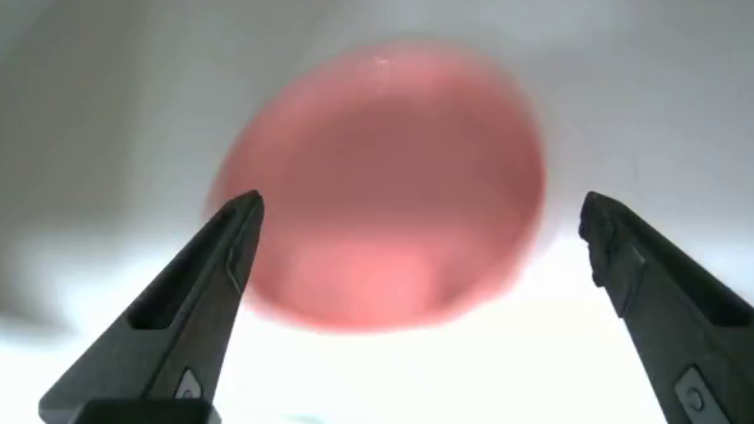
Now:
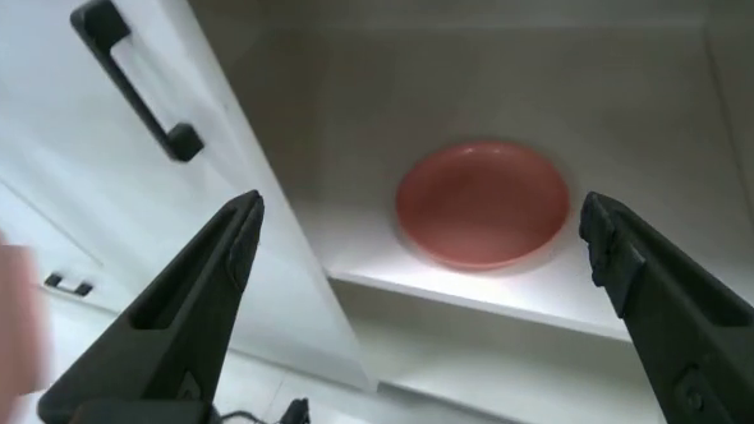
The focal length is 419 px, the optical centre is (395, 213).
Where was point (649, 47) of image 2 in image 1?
out of view
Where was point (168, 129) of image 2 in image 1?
out of view
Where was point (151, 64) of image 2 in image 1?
out of view
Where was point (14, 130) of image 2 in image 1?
out of view
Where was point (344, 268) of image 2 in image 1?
hidden
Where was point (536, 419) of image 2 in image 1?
out of view
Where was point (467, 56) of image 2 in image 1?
out of view
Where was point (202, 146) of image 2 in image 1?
out of view
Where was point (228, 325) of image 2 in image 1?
on the gripper
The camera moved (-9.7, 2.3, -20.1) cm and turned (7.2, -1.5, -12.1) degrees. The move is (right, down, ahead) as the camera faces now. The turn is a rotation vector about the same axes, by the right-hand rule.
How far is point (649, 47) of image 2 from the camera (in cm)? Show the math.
In image 1: out of view, so can't triangulate
Depth ≈ 51.3 cm
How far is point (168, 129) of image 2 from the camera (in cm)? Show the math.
In image 1: out of view, so can't triangulate
Depth ≈ 26.9 cm
